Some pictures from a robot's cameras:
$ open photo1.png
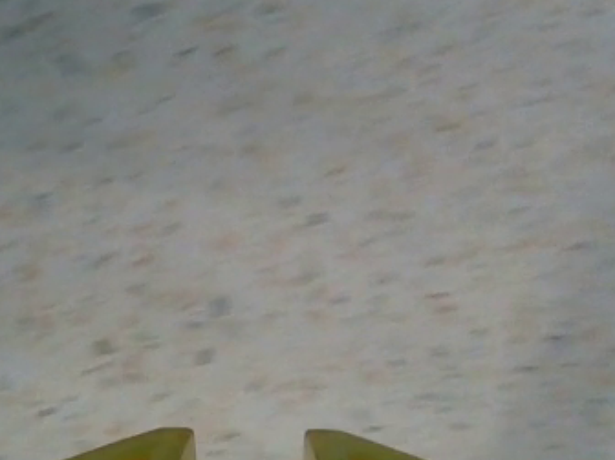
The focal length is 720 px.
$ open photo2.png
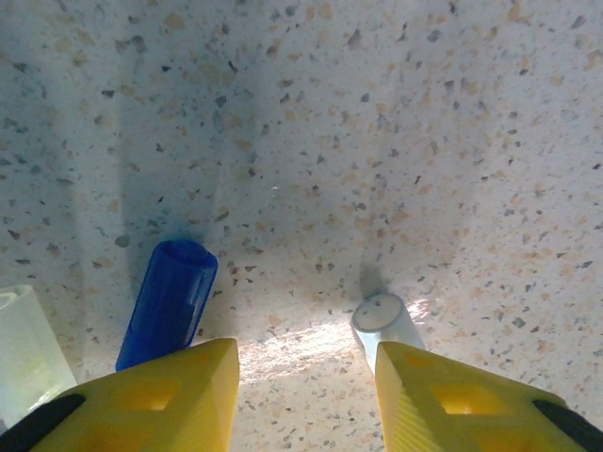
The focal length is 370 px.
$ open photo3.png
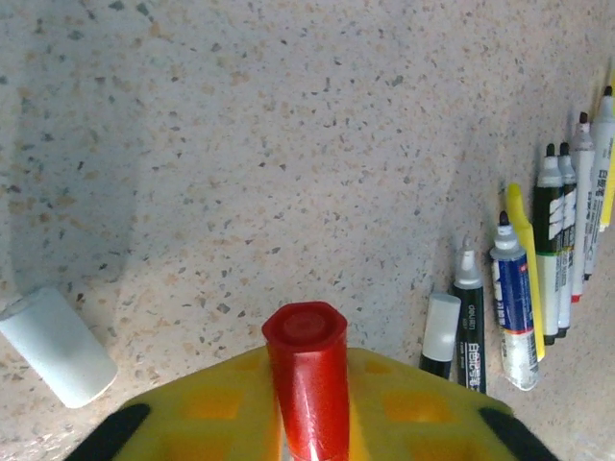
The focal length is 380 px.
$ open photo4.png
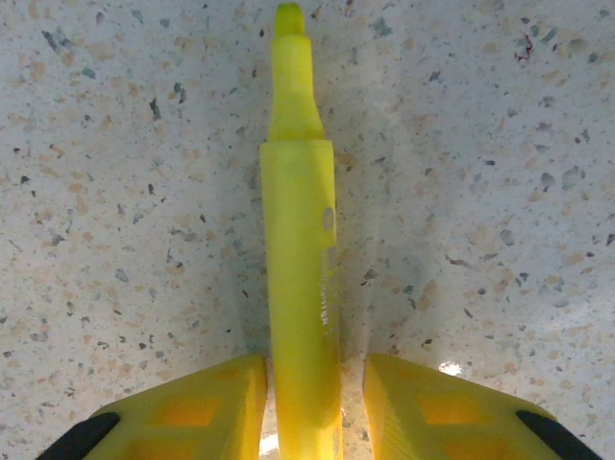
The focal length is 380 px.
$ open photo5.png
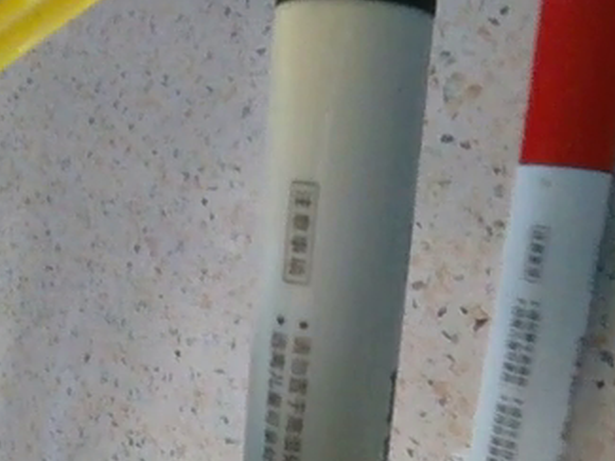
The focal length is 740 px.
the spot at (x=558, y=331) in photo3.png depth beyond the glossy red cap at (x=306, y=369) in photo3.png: 18.0 cm
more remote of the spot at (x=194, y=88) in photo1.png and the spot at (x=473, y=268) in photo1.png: the spot at (x=473, y=268) in photo1.png
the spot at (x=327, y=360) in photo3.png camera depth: 7.5 cm
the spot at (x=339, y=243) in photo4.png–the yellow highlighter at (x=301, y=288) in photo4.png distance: 1.8 cm
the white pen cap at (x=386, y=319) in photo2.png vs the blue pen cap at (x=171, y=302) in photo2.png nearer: the blue pen cap
